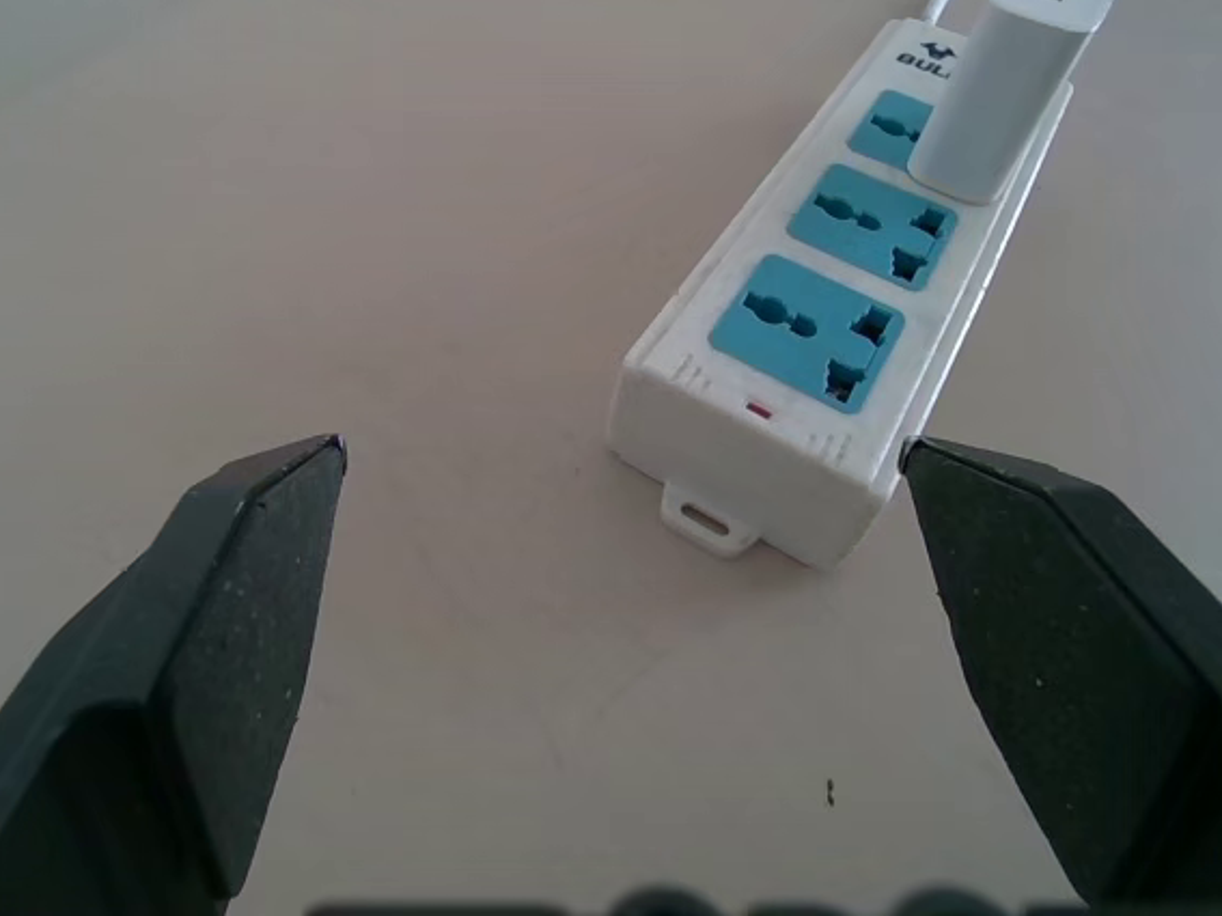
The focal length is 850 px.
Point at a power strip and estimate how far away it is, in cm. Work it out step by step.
Position in the image: (772, 393)
Edges: (720, 239), (957, 348)
Apparent size = sqrt((957 - 720)**2 + (348 - 239)**2) = 261 px
True size ~ 5.6 cm
Depth = focal length * true size / apparent size = 850 * 5.6 / 261 = 18.2 cm
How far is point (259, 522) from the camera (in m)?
0.077
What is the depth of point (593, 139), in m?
0.283
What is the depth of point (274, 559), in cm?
8.0
